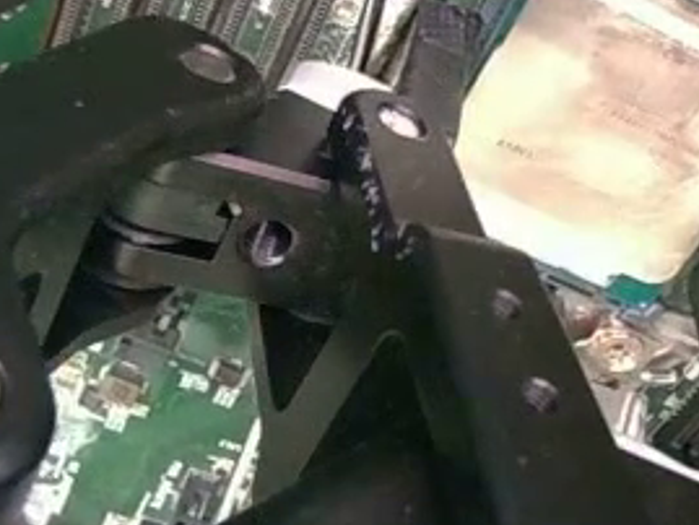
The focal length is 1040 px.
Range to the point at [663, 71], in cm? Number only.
13.5

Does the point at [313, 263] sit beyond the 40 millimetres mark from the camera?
yes

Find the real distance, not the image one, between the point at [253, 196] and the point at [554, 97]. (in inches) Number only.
2.2

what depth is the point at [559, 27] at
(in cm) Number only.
13.5

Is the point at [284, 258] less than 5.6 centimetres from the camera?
no

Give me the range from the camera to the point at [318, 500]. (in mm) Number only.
71

